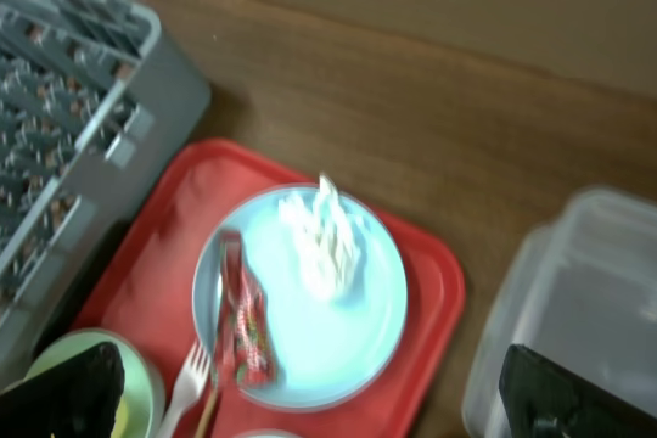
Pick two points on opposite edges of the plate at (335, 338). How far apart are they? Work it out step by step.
True size: about 18.4 cm
Edges: (232, 213), (373, 377)
Size in the image = sqrt((373 - 232)^2 + (377 - 213)^2) = 216 px
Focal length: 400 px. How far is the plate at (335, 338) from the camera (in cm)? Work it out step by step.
Distance = focal length * true size / size in the image = 400 * 18.4 / 216 = 34.1 cm
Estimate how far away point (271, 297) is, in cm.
35.3
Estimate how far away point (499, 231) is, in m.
0.350
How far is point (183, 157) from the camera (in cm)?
38.9
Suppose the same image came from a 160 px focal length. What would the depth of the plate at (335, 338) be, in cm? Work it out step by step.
Distance = focal length * true size / size in the image = 160 * 18.4 / 216 = 13.6 cm
